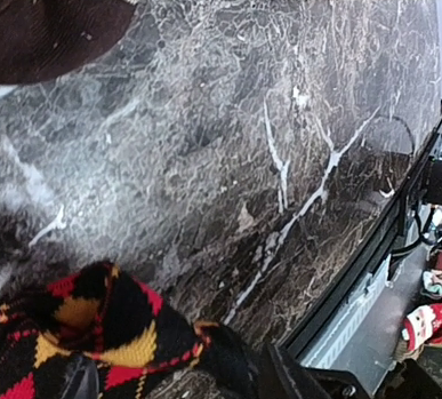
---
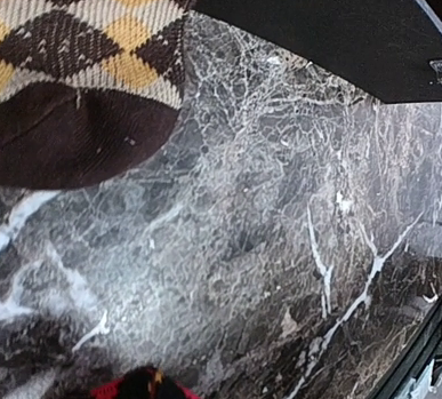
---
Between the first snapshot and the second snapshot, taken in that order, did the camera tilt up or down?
up
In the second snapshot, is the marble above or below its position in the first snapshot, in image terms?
below
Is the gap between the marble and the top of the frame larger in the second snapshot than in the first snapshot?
yes
